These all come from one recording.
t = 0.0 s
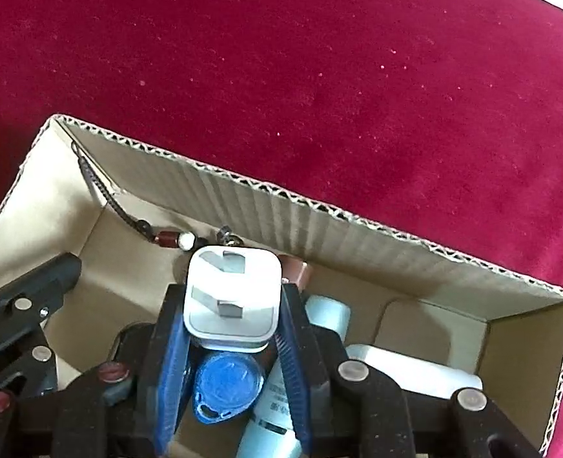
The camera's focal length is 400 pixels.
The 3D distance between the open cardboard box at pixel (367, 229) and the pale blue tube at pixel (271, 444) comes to 88 mm.
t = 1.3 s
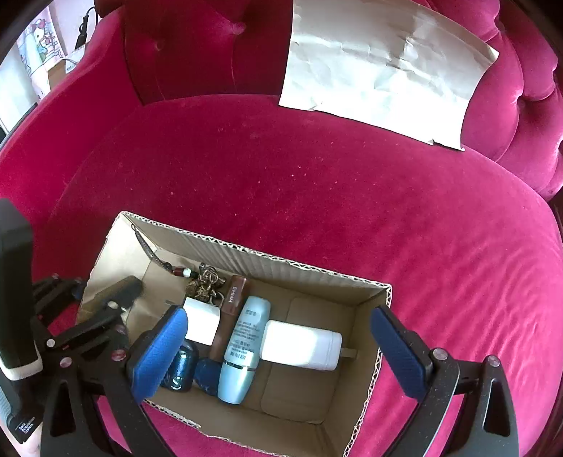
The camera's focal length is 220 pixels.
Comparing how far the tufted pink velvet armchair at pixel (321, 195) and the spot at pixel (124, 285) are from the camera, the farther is the tufted pink velvet armchair at pixel (321, 195).
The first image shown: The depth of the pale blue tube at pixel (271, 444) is 136 mm.
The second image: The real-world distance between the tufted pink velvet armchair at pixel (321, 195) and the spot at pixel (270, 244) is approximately 73 mm.
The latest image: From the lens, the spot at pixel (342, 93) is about 280 mm away.
